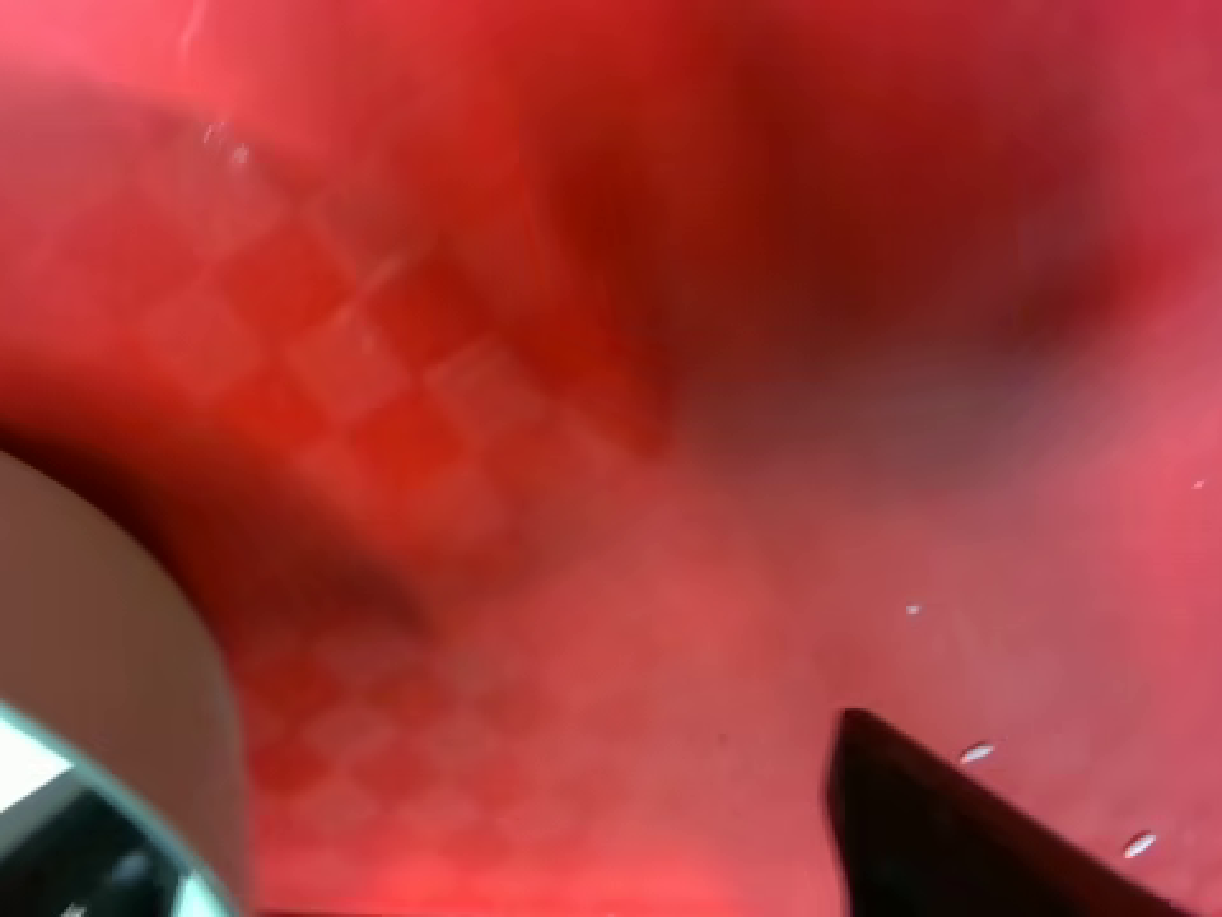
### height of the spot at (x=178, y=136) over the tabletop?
The spot at (x=178, y=136) is 0.0 inches above the tabletop.

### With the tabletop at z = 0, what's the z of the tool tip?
The fingertips are 1.2 inches off the tabletop.

